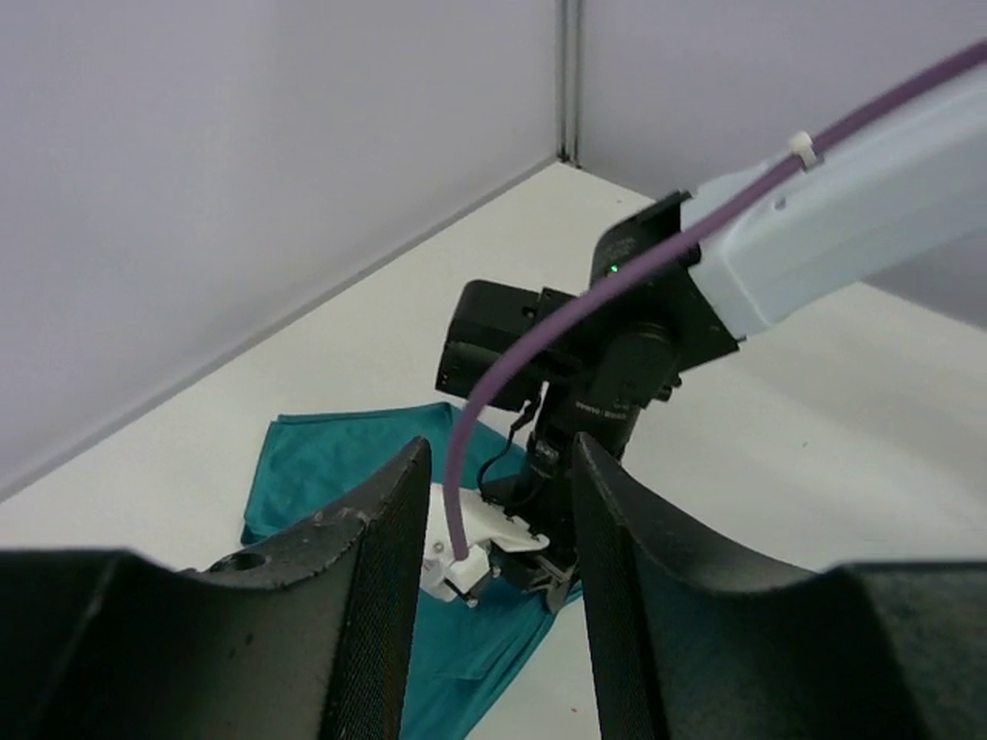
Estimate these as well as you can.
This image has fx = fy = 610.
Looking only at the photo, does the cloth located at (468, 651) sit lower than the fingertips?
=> Yes.
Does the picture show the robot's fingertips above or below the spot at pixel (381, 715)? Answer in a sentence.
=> In the picture, the robot's fingertips are above the spot at pixel (381, 715).
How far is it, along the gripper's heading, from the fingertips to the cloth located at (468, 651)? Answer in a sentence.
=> The cloth located at (468, 651) lies ahead of the gripper tips, along the gripper axis, by 4.2 cm.
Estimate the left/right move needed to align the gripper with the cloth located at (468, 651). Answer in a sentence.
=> I need to move sideways to line up with the cloth located at (468, 651), and the move is 2.3 cm left.
